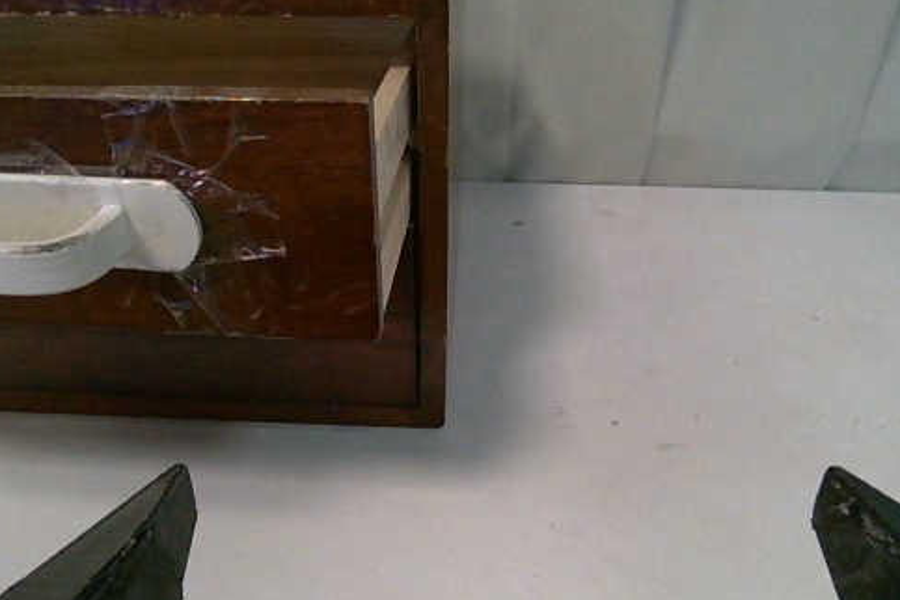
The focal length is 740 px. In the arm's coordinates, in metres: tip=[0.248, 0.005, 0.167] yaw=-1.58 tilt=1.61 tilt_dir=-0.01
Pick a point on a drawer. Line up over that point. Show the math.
Drawer: at (300, 218)
Spot straight below the gripper: below the image
Offset right in the image ≈ -0.046 m
Offset up in the image ≈ 0.127 m
Image right, in the arm's axes = (cos(yaw), sin(yaw)) = (cos(-1.58), sin(-1.58)) = (-0.009, -1.000)
Image up, in the arm's axes = (-sin(yaw), cos(yaw)) = (1.000, -0.009)
Move = offset right · image right + offset up · image up = -0.046 · (-0.009, -1.000) + 0.127 · (1.000, -0.009) = (0.127, 0.045) m
Target = tip + move = (0.248, 0.005) + (0.127, 0.045) = (0.375, 0.050) m
Length of the move = √(0.127² + 0.045²) = 0.135 m
Lined up to begin with (within 0.02 m)? 0.135 ≥ 0.02, so no
